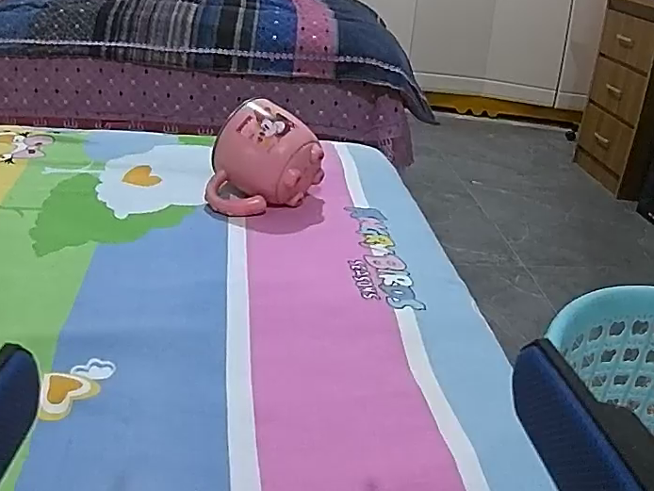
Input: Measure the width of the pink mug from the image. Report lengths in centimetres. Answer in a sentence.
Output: The breadth of the pink mug is about 9.2 cm.
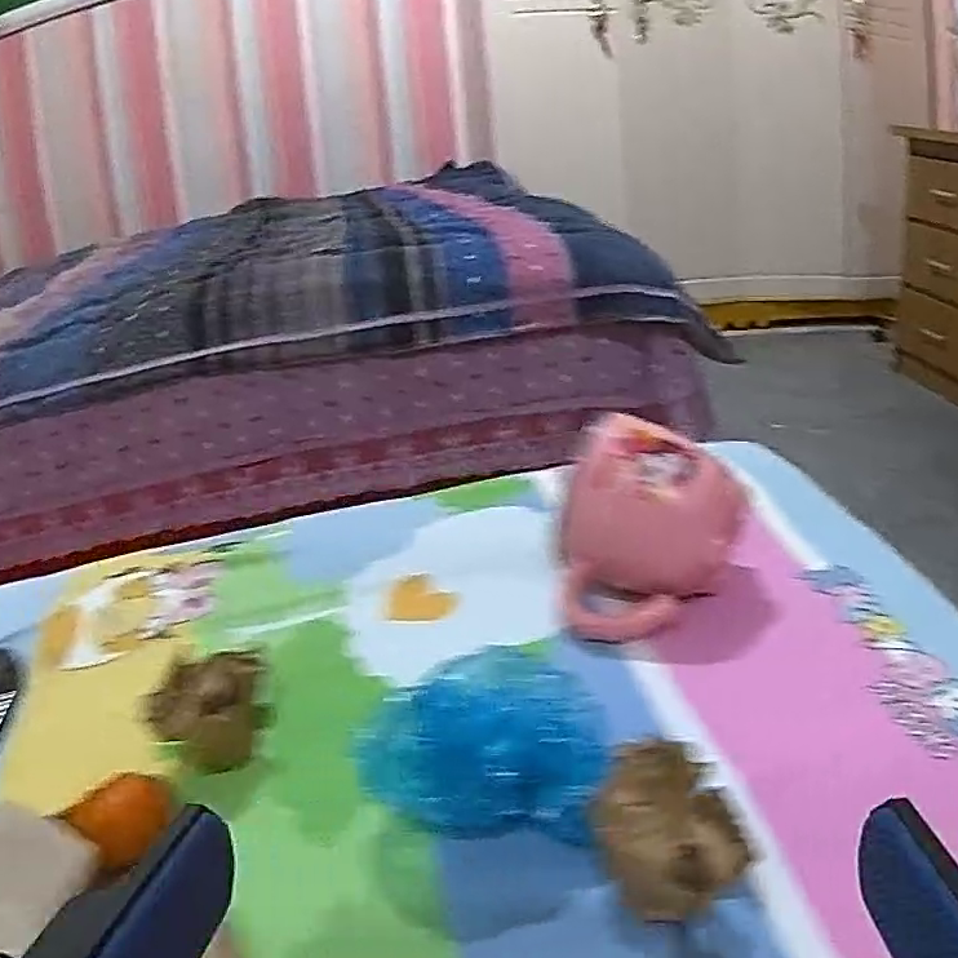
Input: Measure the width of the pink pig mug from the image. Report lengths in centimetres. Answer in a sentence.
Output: The breadth of the pink pig mug is about 7.7 cm.
